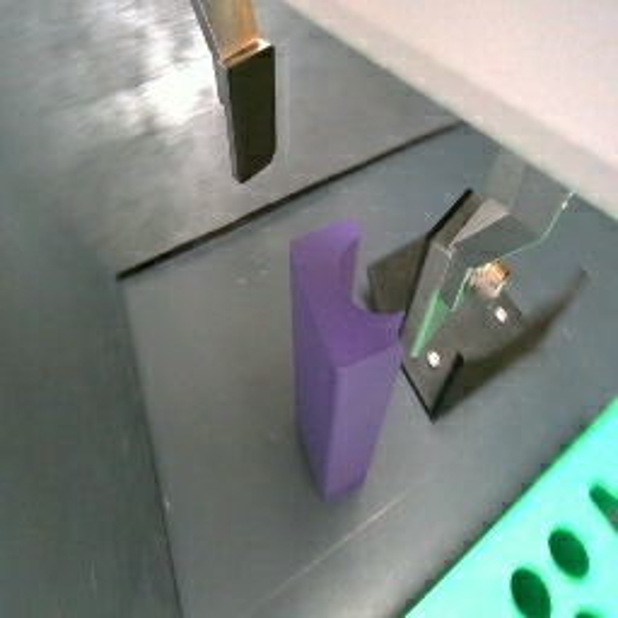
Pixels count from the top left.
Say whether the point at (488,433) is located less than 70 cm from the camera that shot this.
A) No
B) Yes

B

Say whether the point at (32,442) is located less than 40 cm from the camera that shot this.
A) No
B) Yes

B

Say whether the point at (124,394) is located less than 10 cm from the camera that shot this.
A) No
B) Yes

A

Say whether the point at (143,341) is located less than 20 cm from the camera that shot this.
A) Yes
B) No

B

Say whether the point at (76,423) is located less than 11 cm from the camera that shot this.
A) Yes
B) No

B

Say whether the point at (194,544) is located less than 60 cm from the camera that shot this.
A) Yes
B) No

A

